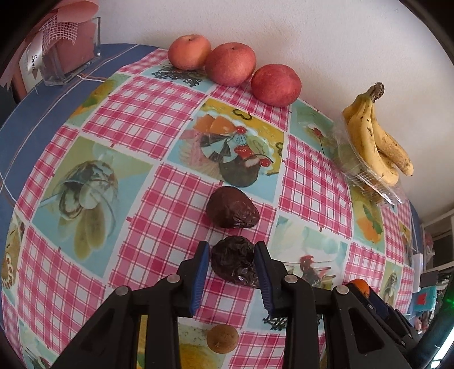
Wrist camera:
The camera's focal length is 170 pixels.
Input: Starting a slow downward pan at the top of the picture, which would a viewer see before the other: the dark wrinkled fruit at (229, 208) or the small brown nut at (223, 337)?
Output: the dark wrinkled fruit
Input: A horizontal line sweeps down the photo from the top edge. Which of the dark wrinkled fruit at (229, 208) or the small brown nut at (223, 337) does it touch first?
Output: the dark wrinkled fruit
